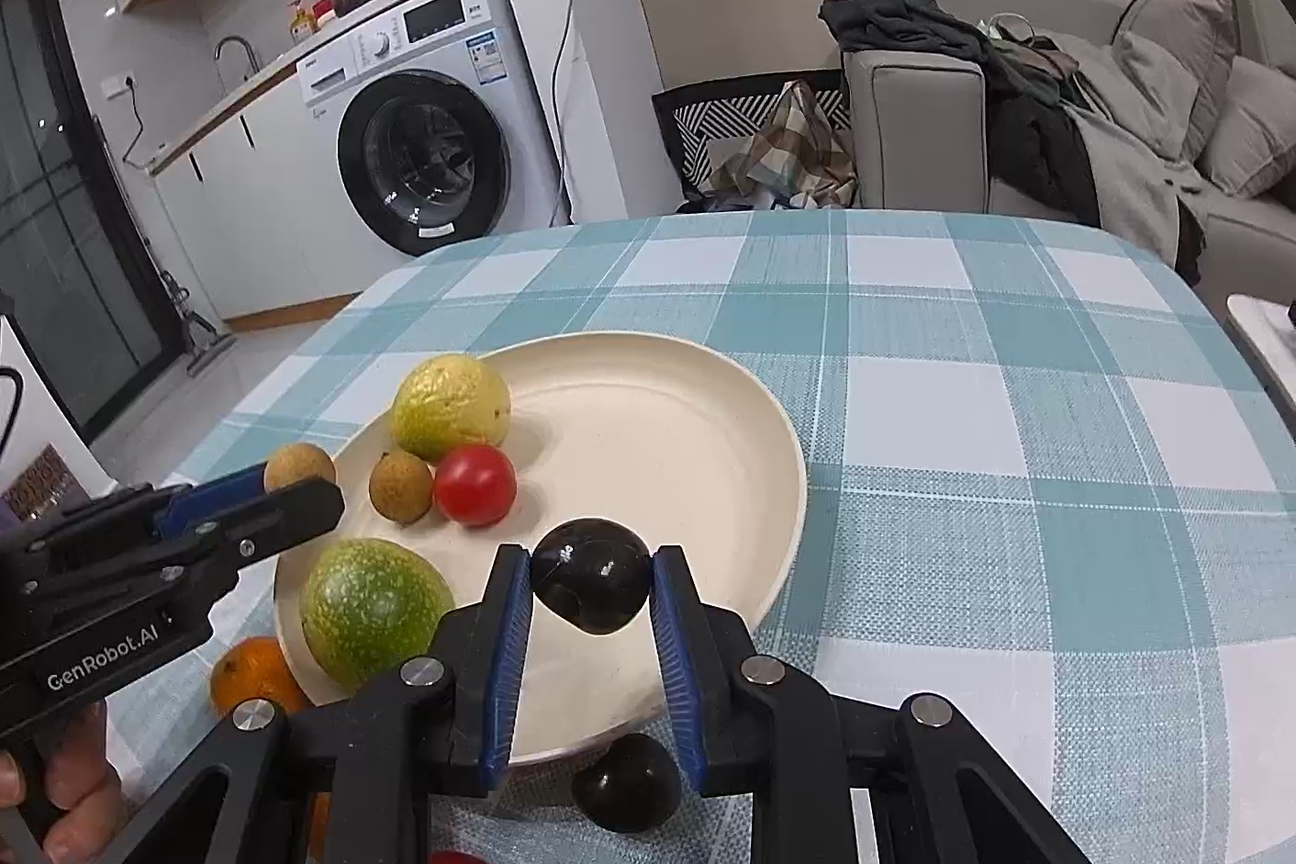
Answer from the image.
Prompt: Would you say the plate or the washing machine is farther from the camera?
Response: The washing machine.

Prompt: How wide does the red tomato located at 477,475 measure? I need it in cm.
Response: 3.1 centimetres.

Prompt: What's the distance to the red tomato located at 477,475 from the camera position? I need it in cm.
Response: 20.2 centimetres.

